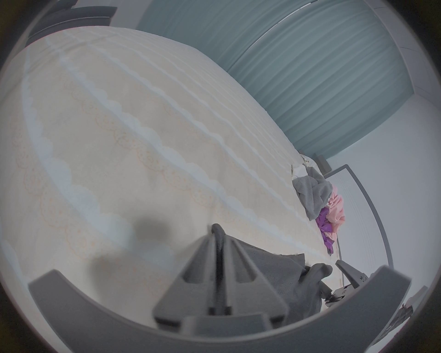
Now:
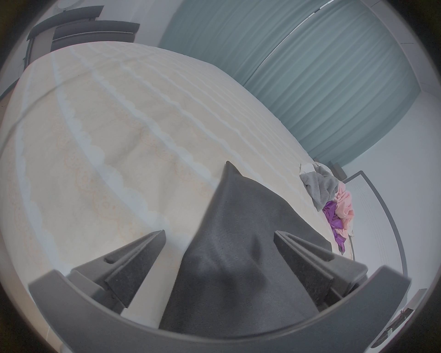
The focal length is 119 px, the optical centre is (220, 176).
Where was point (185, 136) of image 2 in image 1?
[120, 180]
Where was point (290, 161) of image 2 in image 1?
[283, 165]
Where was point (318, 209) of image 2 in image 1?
[311, 219]
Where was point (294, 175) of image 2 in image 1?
[288, 186]
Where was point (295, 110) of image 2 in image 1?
[283, 100]
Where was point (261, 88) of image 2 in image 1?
[247, 74]
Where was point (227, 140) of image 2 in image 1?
[201, 163]
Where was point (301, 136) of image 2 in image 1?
[287, 126]
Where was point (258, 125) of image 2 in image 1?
[246, 121]
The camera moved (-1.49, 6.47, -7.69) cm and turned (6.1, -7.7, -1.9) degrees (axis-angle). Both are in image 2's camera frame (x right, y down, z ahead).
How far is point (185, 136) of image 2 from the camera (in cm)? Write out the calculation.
In image 1: (120, 180)
Lens distortion: too large to triangulate
Estimated depth ≈ 15.6 cm
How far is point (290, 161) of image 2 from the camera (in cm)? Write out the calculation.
In image 1: (283, 165)
Lens distortion: too large to triangulate
Estimated depth ≈ 40.5 cm
